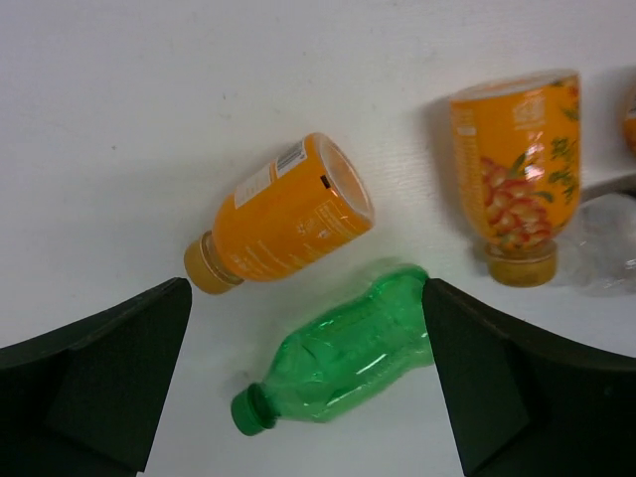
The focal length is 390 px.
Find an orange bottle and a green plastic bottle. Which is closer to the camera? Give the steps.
Orange bottle: at (303, 206), depth ≈ 19.5 cm
Green plastic bottle: at (345, 357), depth ≈ 23.5 cm
Comparison: 19.5 < 23.5
Closer: orange bottle
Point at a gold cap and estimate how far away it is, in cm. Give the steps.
Pixel: (211, 277)
Edges: (191, 243), (225, 292)
Size in pixels = sqrt((225 - 191)^2 + (292 - 243)^2) = 60 px
Actual size ≈ 3.7 cm
Depth = focal length * actual size / size in pixels = 390 * 3.7 / 60 = 24.1 cm
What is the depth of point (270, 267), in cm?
21.6
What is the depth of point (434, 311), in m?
0.135
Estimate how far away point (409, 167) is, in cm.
25.5
